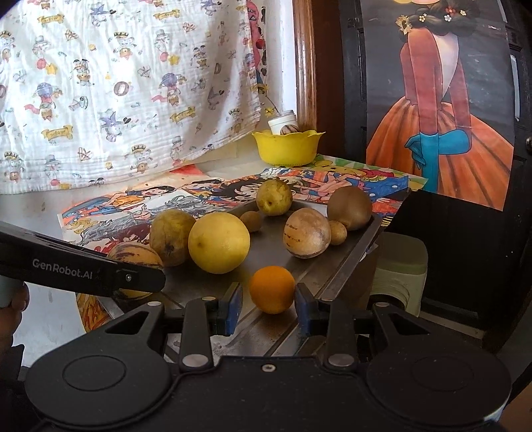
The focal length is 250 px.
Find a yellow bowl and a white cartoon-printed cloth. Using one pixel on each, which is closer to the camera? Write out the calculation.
Yellow bowl: pixel (296, 149), depth ≈ 64.7 cm
White cartoon-printed cloth: pixel (113, 90), depth ≈ 39.3 cm
Depths: 39.3 < 64.7
Closer: white cartoon-printed cloth
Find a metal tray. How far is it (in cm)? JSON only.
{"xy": [261, 333], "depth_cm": 15.6}
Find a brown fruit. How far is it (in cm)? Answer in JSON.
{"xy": [349, 204], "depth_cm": 27.9}
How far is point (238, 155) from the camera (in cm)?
73.7
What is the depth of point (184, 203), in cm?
41.5
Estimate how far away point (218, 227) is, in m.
0.21
